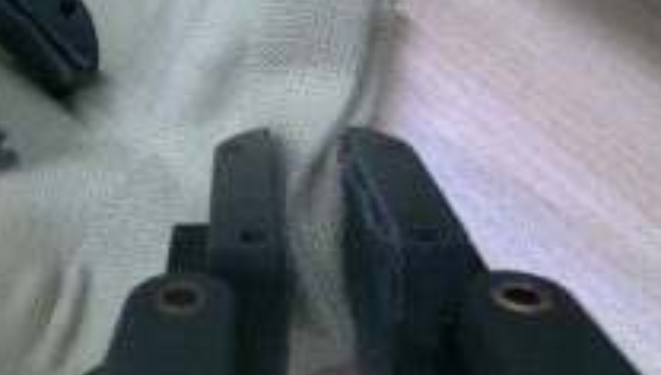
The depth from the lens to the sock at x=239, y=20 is 9.9 cm.
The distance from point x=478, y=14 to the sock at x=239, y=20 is 4.8 cm.
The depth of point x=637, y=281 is 10.7 cm.
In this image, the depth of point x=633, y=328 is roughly 10.4 cm.
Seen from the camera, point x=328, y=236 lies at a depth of 9.4 cm.
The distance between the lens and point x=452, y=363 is 7.4 cm.
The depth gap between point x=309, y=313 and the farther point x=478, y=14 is 3.5 cm.
